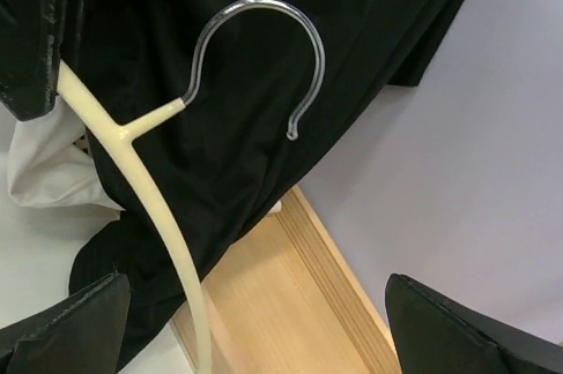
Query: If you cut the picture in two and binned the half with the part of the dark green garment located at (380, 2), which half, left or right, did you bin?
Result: right
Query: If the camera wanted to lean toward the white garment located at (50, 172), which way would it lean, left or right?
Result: left
